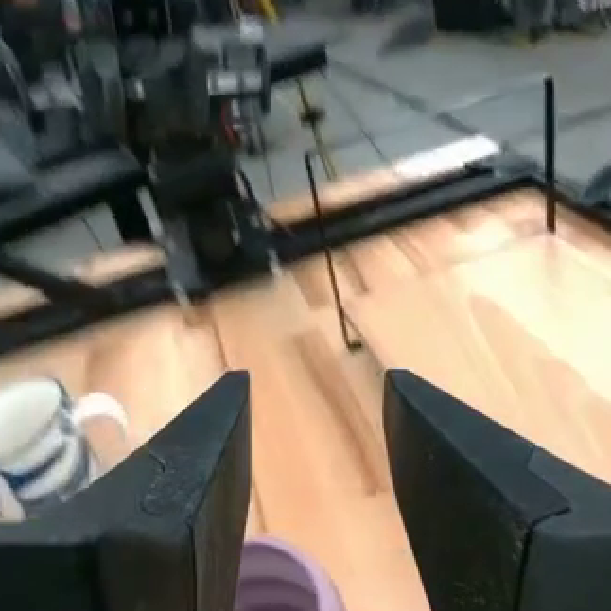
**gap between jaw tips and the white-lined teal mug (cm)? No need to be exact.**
30

